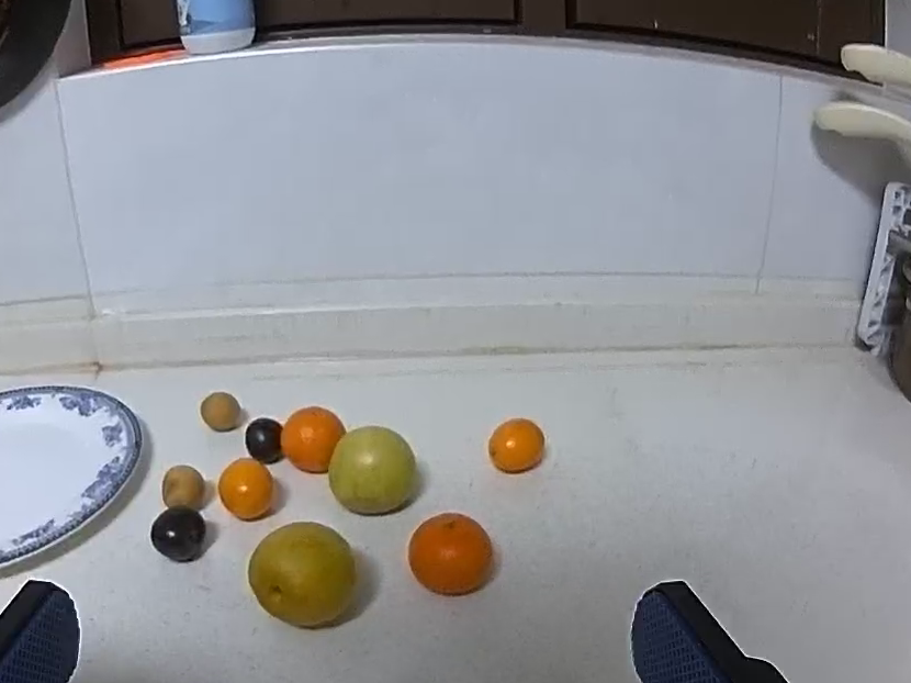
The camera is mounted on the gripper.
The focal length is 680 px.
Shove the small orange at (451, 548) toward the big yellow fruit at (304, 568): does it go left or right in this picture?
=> Left.
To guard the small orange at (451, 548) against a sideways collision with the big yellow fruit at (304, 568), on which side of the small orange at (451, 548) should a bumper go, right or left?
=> Left.
